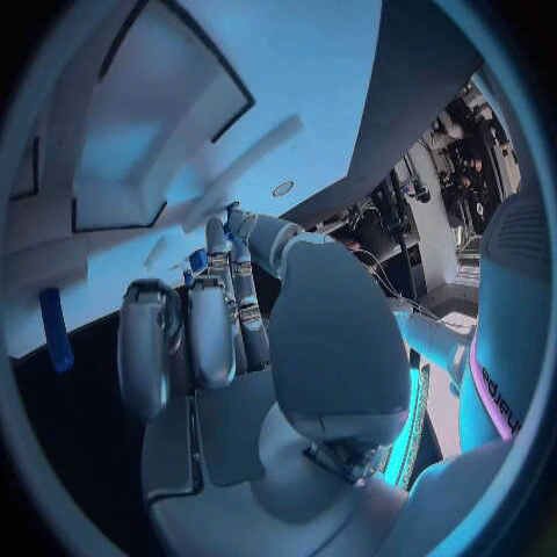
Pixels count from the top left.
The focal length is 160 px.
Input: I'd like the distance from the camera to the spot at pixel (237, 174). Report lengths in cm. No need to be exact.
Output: 9 centimetres
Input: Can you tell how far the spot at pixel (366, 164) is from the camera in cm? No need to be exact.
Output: 19 centimetres
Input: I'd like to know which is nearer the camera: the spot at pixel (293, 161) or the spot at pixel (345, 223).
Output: The spot at pixel (293, 161)
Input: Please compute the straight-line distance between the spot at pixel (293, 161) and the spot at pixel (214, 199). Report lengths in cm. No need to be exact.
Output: 7 centimetres
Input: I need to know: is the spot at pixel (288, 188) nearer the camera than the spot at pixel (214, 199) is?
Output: No
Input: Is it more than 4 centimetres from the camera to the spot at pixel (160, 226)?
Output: Yes
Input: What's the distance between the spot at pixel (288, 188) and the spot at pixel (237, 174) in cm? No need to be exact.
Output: 7 centimetres
